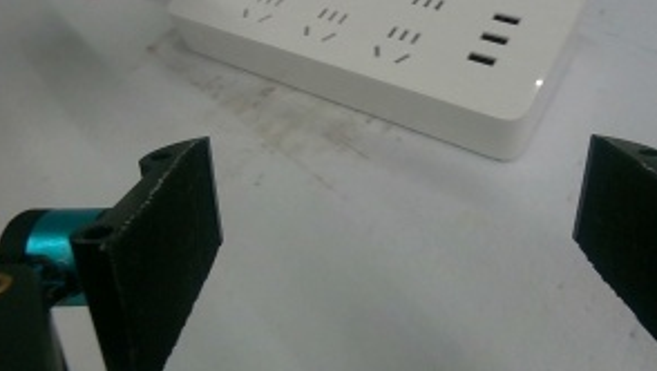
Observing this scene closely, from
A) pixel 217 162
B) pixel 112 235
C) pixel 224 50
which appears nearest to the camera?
pixel 112 235

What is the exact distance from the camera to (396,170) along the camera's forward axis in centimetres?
22.8

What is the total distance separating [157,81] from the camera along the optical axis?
30.1cm

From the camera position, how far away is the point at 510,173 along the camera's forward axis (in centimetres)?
21.3

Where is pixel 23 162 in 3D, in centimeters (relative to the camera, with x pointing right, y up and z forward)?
(-17.5, 1.3, 29.0)

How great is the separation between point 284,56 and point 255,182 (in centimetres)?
6.6

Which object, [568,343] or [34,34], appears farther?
[34,34]

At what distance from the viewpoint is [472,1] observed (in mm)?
234

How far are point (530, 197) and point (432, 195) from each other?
0.042m

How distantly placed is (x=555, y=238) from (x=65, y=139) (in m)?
0.269

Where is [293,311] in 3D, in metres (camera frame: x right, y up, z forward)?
(-0.014, -0.053, 0.202)

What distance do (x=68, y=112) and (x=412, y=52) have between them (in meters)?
0.214

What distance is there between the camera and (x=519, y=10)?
0.223 metres

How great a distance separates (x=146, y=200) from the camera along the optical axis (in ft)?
0.281

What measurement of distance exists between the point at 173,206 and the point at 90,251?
2.2 cm

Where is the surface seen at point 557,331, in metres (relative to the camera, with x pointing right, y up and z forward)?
(0.085, -0.054, 0.174)

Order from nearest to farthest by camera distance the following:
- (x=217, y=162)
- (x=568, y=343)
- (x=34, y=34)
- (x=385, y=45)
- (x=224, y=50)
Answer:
(x=568, y=343) → (x=385, y=45) → (x=217, y=162) → (x=224, y=50) → (x=34, y=34)

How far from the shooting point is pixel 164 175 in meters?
0.093

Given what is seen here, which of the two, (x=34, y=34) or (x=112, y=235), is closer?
(x=112, y=235)

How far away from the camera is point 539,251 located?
0.192 m

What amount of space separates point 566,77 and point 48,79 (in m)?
0.317

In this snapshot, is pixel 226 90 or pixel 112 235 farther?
pixel 226 90

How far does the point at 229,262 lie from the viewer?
0.222 m
